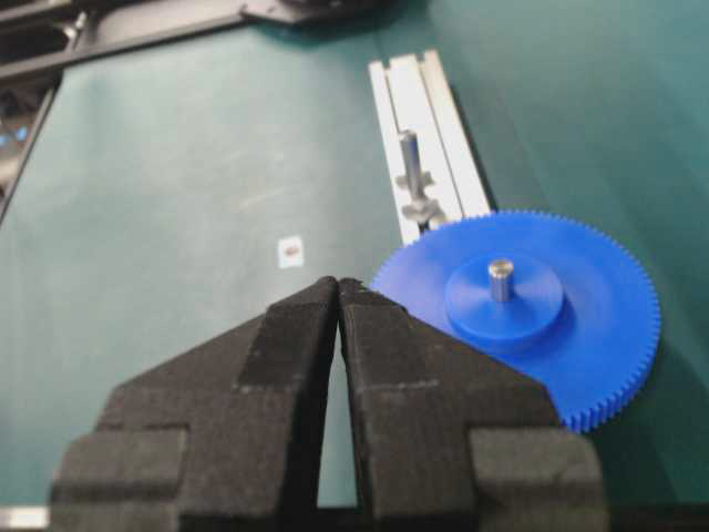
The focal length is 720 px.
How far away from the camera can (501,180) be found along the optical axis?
20.76 inches

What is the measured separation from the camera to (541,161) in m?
0.53

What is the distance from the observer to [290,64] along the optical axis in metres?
0.71

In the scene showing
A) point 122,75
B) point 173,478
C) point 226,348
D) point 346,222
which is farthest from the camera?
point 122,75

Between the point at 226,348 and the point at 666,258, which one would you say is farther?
the point at 666,258

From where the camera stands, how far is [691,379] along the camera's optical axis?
38.2 cm

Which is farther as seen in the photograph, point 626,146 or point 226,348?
point 626,146

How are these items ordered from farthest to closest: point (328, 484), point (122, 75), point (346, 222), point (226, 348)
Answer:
point (122, 75), point (346, 222), point (328, 484), point (226, 348)

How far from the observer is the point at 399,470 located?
7.9cm

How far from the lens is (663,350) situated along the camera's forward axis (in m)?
0.40

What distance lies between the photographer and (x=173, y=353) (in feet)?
1.53

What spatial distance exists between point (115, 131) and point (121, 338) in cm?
28.0

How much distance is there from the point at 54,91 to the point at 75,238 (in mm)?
296

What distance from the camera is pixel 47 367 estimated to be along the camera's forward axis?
480 millimetres

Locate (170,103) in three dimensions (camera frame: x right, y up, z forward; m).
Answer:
(-0.176, 0.169, 0.705)

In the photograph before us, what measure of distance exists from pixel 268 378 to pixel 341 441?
314mm

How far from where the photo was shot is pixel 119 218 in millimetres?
585

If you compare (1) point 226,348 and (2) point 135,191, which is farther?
(2) point 135,191

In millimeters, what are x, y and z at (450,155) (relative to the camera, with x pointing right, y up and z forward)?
(74, 89, 533)

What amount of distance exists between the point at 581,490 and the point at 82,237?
55.7 centimetres

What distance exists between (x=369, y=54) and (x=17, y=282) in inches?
14.96

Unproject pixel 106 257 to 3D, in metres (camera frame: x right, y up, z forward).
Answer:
(-0.186, 0.014, 0.552)

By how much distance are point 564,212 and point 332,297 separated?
383 mm
